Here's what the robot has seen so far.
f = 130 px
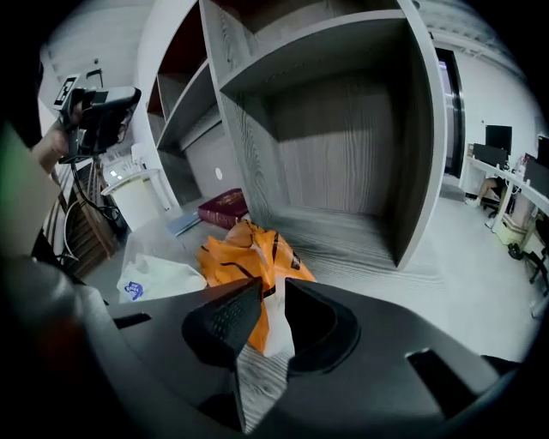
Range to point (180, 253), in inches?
10.0
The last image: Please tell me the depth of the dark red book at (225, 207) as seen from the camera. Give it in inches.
12.6
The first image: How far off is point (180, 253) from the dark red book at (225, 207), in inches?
6.2
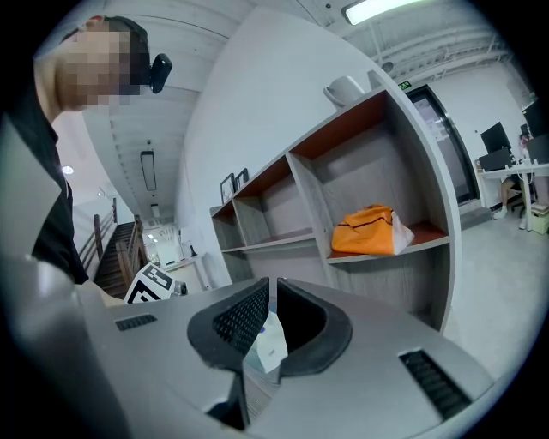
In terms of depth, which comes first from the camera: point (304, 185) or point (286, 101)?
point (304, 185)
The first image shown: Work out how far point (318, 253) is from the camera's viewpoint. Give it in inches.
7.5
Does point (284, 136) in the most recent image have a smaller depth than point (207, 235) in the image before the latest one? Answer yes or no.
No
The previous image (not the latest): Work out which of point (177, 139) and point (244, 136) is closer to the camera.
point (244, 136)
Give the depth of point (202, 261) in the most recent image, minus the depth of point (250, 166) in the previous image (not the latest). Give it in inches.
62.1
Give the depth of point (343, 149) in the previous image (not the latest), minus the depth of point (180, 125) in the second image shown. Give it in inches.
-48.0
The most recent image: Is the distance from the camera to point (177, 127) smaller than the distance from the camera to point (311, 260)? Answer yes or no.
No
